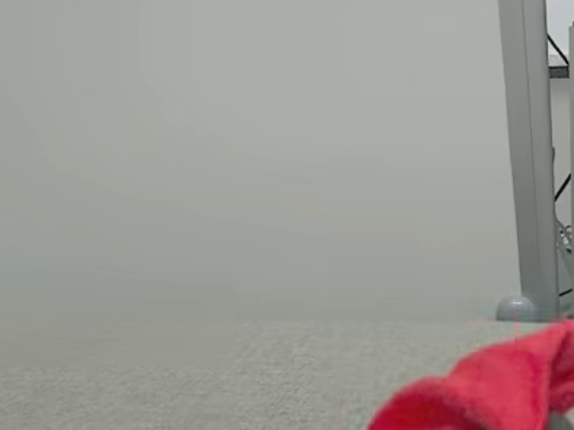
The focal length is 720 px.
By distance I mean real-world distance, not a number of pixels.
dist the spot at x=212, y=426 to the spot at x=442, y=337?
11.7 centimetres

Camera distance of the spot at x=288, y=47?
64.9 centimetres

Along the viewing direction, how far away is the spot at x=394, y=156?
64.4 centimetres

